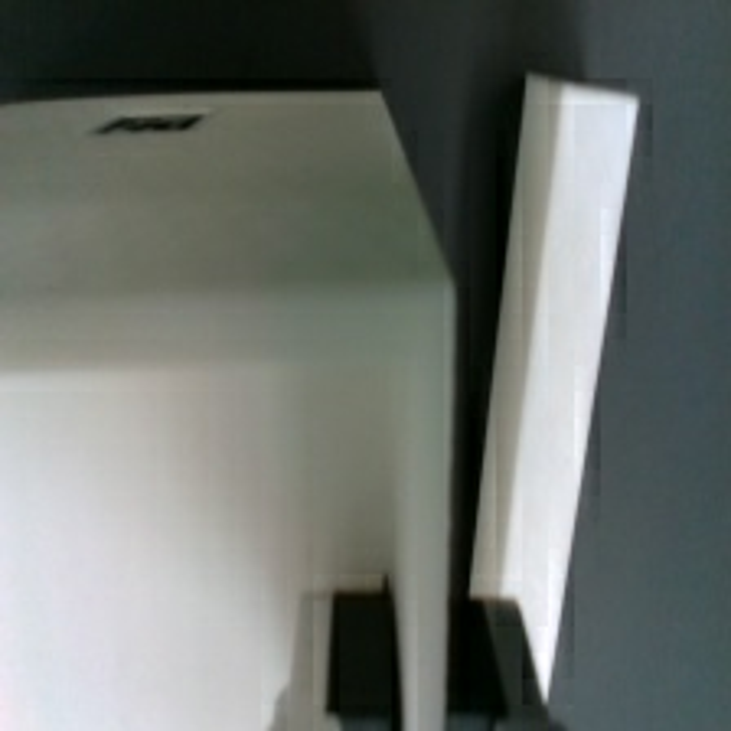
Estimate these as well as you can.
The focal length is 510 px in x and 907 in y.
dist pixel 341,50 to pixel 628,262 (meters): 0.103
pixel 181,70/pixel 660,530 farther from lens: pixel 660,530
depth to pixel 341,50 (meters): 0.158
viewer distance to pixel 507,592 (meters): 0.162
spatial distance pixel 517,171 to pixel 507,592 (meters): 0.075
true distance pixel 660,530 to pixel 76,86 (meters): 0.218
